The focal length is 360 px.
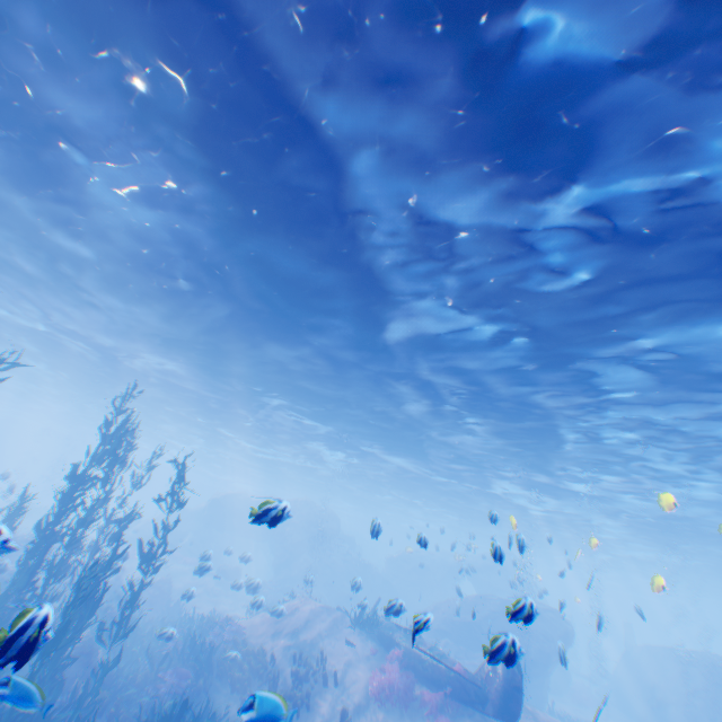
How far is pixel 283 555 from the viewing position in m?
34.8

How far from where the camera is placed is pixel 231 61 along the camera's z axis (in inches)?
256

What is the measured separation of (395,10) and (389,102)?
1227 millimetres

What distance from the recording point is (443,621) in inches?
973

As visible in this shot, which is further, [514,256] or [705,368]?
[705,368]

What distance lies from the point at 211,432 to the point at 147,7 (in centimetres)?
3318

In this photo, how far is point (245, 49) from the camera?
20.6ft

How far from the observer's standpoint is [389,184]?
784cm

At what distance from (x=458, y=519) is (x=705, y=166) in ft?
148

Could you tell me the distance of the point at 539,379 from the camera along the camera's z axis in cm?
1309

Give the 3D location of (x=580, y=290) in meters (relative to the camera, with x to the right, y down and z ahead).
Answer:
(5.54, -1.78, 9.12)

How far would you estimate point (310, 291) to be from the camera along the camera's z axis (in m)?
11.8

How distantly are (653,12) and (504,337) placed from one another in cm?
777

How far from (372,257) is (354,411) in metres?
12.0

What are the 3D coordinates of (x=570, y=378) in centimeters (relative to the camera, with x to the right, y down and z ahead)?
(729, 61, 1257)

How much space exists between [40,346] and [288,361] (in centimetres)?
1937

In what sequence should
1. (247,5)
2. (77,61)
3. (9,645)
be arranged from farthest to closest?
(77,61)
(247,5)
(9,645)

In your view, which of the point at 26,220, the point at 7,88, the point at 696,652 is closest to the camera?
the point at 7,88

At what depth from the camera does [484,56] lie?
5602 millimetres

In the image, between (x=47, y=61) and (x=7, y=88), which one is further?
(x=7, y=88)

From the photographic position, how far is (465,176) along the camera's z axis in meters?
7.30

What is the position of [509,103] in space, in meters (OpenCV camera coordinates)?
(2.48, -4.32, 6.05)

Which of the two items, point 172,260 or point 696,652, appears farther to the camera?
point 696,652
